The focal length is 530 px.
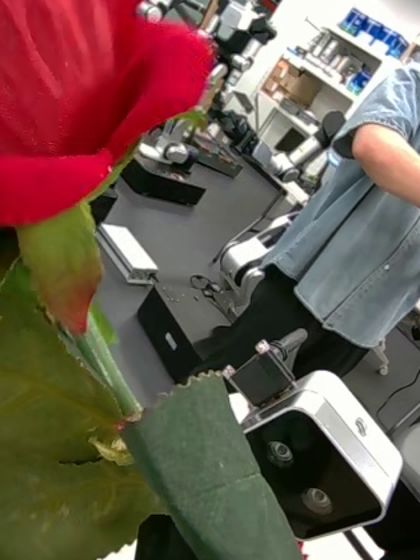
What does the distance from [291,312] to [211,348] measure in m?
0.990

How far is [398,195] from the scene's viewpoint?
100.0cm

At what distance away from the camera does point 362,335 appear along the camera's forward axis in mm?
1246

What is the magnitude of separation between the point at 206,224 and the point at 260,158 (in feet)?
6.180

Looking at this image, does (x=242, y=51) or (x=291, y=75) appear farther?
(x=291, y=75)

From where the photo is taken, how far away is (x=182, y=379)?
2144mm

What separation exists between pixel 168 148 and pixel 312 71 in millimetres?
2321

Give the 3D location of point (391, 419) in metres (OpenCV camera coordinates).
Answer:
(1.051, 0.809, 3.049)

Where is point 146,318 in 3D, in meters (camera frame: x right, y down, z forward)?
(-0.290, 0.172, 2.379)

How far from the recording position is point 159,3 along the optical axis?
91.67 inches

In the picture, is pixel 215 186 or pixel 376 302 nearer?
pixel 376 302

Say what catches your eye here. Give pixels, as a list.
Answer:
- red flower [7, 68]

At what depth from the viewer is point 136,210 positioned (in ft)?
11.163

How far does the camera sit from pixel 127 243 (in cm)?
275.7

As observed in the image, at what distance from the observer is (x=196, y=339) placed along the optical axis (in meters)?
2.201

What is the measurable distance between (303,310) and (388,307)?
0.644 feet

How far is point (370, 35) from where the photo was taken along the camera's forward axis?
5.377 m

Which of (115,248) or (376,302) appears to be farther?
(115,248)
